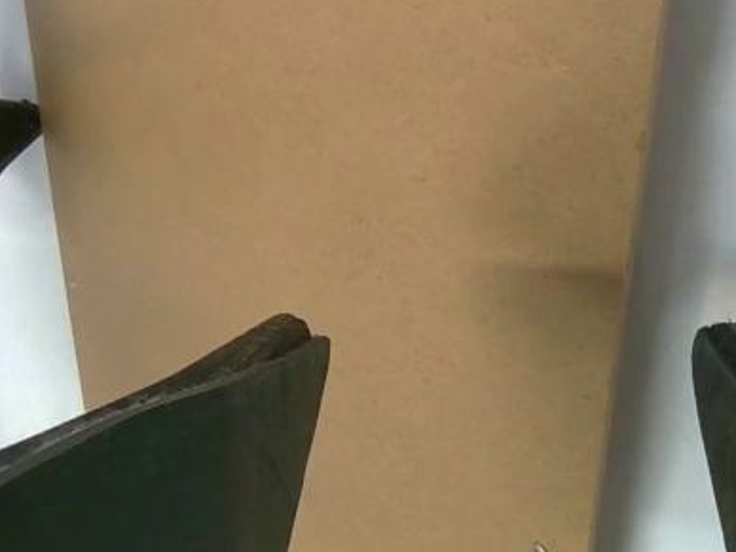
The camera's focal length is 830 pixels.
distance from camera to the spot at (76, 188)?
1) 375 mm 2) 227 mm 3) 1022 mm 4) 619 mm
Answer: 1
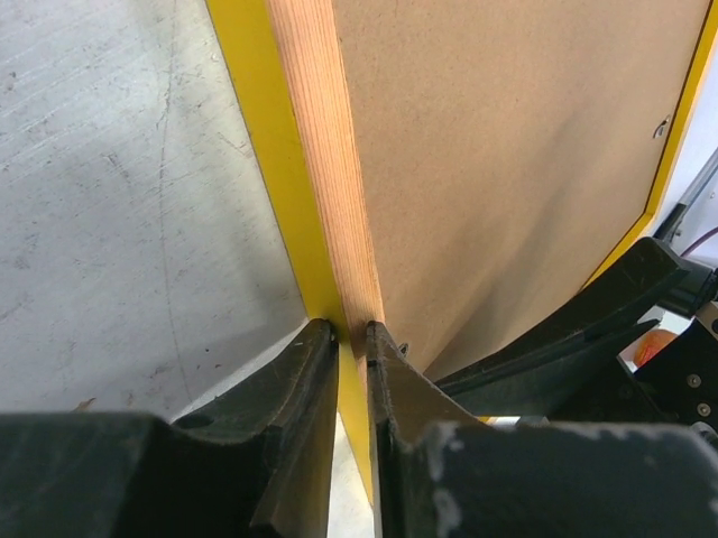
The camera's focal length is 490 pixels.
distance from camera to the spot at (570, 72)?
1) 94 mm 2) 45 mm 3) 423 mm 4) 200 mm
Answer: 4
